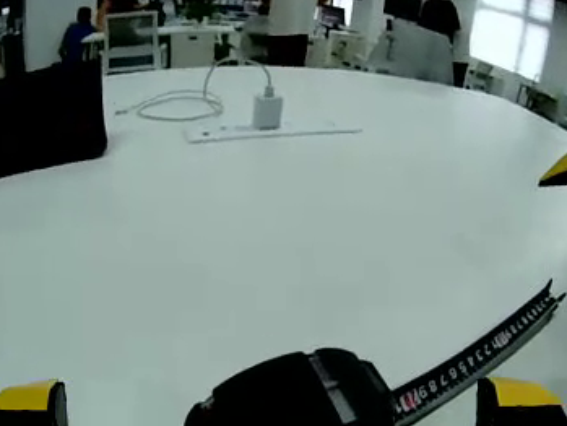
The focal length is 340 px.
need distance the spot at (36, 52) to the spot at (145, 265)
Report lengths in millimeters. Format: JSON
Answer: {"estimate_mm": 5645}
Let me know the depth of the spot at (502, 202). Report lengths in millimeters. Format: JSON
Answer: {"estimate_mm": 429}
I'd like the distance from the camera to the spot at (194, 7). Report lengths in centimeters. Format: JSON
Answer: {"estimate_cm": 328.3}
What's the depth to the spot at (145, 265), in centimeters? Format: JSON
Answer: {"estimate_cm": 26.2}
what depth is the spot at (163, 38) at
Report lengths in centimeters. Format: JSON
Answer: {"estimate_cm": 287.0}
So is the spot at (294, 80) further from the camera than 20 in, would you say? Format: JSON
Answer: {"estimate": true}
